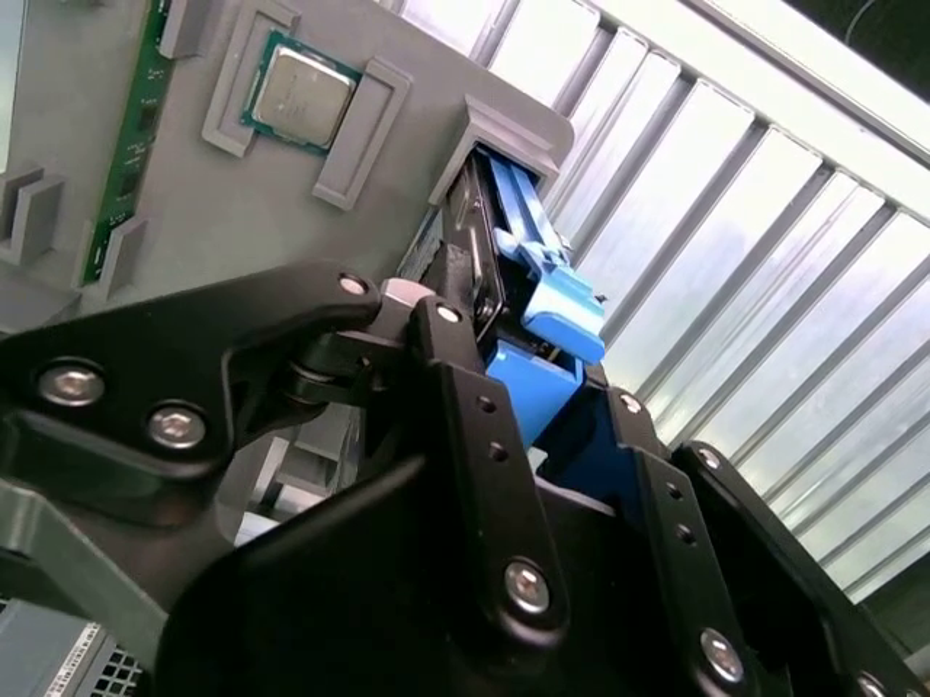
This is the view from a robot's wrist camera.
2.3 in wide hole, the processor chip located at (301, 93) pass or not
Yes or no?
Yes.
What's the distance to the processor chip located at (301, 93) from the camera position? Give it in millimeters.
About 220 mm.
